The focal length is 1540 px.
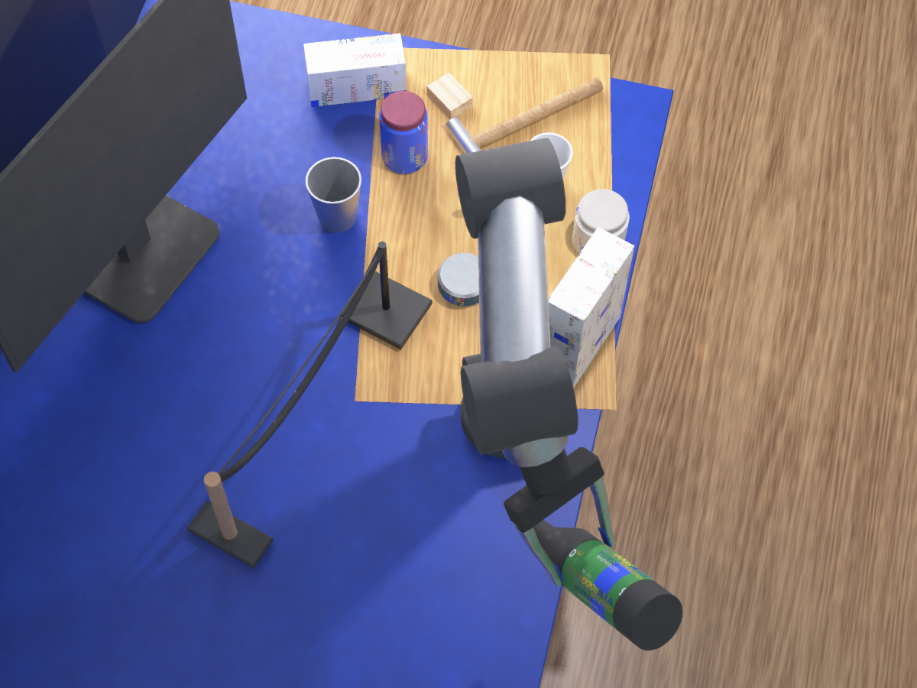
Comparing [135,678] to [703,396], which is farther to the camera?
[703,396]

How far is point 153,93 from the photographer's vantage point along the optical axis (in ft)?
7.523

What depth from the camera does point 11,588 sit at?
7.397 ft

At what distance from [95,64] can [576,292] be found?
0.954 m

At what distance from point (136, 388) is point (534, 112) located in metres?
0.819

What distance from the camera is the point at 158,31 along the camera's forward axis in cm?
222.0

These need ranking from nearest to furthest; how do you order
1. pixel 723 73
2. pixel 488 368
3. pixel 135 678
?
pixel 488 368, pixel 135 678, pixel 723 73

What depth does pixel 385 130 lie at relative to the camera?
2.514 metres

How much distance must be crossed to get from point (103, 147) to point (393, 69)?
1.913 ft

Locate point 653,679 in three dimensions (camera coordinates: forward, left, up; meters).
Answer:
(2.868, -0.363, -0.623)

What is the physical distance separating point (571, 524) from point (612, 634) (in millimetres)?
669

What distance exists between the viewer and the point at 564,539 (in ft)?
6.499

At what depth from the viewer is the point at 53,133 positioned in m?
2.101

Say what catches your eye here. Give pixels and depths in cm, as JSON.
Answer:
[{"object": "block", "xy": [449, 95], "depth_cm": 265.5}, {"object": "box", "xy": [589, 300], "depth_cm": 224.2}]

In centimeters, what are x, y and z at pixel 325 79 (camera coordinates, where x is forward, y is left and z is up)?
(261.1, 22.6, 44.8)

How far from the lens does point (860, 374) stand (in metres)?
3.175

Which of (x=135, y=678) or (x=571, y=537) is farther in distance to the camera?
(x=135, y=678)

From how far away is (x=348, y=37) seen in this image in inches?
108.18
